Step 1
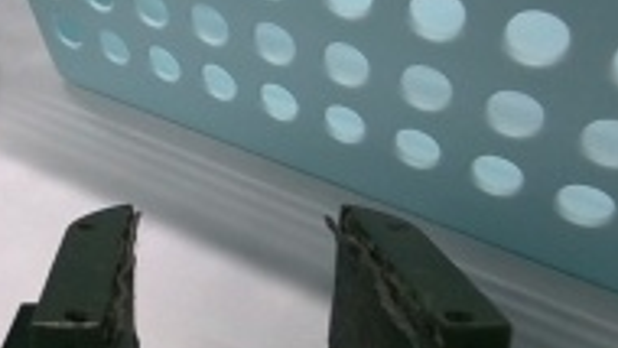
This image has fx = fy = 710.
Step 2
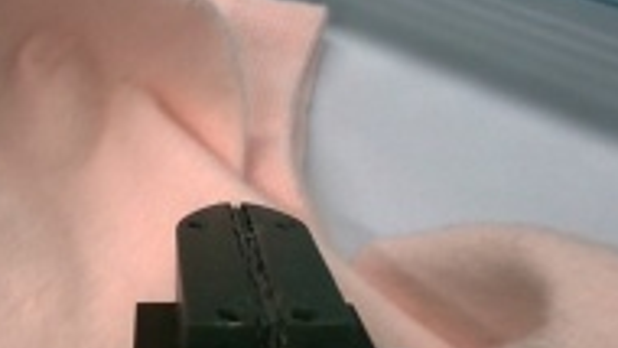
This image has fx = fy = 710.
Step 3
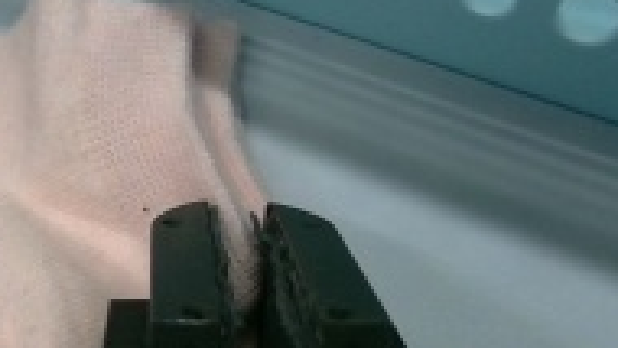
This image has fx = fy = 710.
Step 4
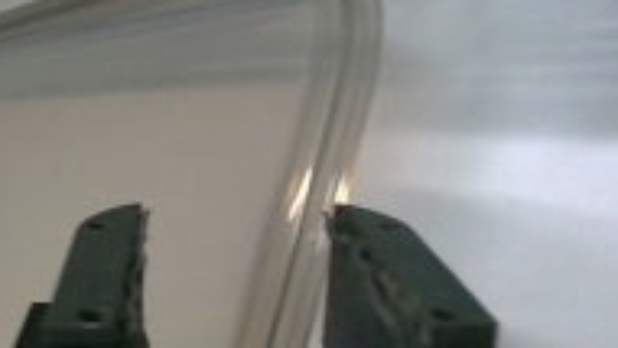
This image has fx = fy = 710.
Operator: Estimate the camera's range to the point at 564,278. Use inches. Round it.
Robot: 4 inches
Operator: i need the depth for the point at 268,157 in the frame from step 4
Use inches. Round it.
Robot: 6 inches
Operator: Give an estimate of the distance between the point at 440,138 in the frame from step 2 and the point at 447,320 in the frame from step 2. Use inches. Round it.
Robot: 2 inches
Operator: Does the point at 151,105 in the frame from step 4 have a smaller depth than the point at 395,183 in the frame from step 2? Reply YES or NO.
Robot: NO
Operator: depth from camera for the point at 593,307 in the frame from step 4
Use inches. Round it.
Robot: 4 inches
